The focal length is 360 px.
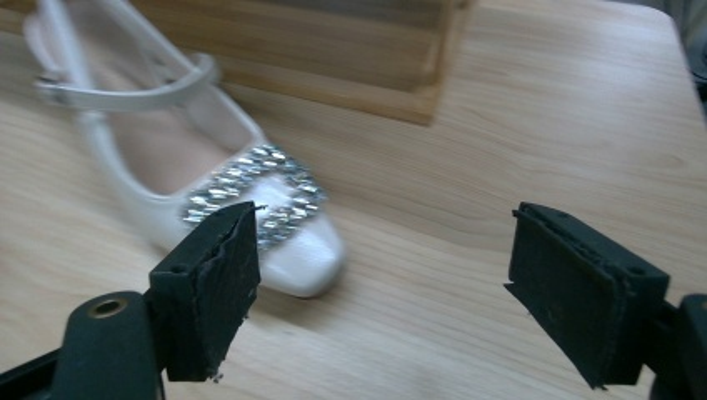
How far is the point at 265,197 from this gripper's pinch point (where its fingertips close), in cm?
6.1

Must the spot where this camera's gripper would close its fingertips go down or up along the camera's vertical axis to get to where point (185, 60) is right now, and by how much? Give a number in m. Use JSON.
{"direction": "up", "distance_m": 0.076}

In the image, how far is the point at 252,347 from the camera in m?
0.155

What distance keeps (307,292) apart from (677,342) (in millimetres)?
117

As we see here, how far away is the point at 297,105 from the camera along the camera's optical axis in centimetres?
26.3

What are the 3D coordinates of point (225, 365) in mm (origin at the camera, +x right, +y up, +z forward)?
(-53, -70, 151)

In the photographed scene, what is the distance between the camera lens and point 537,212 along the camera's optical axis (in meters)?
0.086

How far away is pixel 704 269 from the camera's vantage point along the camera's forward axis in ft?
0.584

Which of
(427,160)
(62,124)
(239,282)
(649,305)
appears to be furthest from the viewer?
(62,124)

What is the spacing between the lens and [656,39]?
324 mm

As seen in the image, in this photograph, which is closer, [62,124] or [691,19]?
[62,124]

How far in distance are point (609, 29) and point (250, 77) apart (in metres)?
0.330

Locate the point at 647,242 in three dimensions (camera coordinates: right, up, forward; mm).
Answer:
(154, -22, 188)

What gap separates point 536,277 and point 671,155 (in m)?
0.220

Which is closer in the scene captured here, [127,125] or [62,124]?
[127,125]

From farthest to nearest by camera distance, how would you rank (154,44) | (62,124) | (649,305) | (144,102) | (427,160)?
1. (62,124)
2. (427,160)
3. (154,44)
4. (144,102)
5. (649,305)

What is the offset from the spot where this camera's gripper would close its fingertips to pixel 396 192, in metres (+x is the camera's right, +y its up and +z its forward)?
(0.016, 0.011, 0.099)

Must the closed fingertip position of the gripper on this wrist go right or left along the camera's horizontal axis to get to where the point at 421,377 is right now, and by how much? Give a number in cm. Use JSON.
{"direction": "right", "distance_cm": 1.9}

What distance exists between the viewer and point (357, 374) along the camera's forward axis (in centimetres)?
14.8

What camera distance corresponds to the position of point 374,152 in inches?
9.17

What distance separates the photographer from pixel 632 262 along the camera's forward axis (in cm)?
6.6

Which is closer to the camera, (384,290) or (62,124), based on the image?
(384,290)

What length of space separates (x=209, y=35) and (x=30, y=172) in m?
0.176

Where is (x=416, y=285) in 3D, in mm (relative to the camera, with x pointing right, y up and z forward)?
(30, -41, 174)

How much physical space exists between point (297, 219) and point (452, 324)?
0.274 ft

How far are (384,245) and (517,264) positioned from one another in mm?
99

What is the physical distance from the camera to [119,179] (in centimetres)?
16.1
